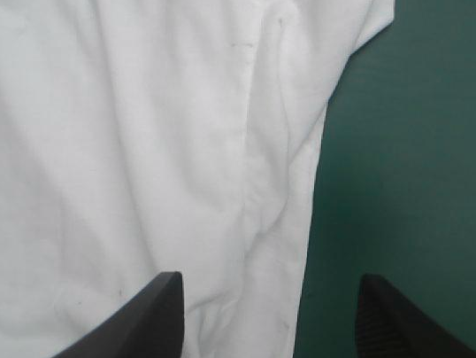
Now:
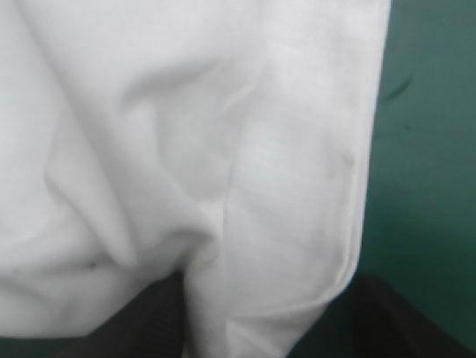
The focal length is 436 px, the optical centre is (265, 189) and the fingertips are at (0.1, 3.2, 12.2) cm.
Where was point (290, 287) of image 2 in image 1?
out of view
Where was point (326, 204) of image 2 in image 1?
[276, 344]
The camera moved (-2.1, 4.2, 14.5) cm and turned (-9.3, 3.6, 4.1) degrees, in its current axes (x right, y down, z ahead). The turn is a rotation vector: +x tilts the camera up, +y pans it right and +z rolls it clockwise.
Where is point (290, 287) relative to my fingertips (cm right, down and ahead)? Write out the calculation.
Same point in image 1: out of view, so can't triangulate
Depth by eye: about 11.7 cm
Right of the camera = (x - centre x) * depth / focal length = (290 - 265) * 11.7 / 436 = 0.7 cm
Down from the camera = (y - centre y) * depth / focal length = (287 - 189) * 11.7 / 436 = 2.6 cm
From the fingertips = (right, down, depth) - fingertips = (0.7, 2.6, 11.7) - (0.1, 3.2, 12.2) = (0.6, -0.6, -0.5) cm
Between the fingers? yes
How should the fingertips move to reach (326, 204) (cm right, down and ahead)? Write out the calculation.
Same point in image 1: (276, 344)
Lens distortion: small
Corrected for the turn = (276, 344) rotated by (9.3, -3.6, -4.1) degrees = (257, 268)
Parallax in x = 257 - 326 = -69 px
Pixels from centre = 257 - 265 = -8 px
Depth = (focal length * move right - pixels from centre * move ahead) / parallax = (436 * (-2.1) - (-8) * 14.5) / (-69) = (-915.6 - (-116)) / (-69) = -799.6 / (-69) = 11.6 cm
Right of the camera = (x - centre x) * depth / focal length = (326 - 265) * 11.6 / 436 = 1.6 cm
Down from the camera = (y - centre y) * depth / focal length = (204 - 189) * 11.6 / 436 = 0.4 cm
From the fingertips = (right, down, depth) - fingertips = (1.6, 0.4, 11.6) - (0.1, 3.2, 12.2) = (1.5, -2.8, -0.6) cm
Between the fingers? no
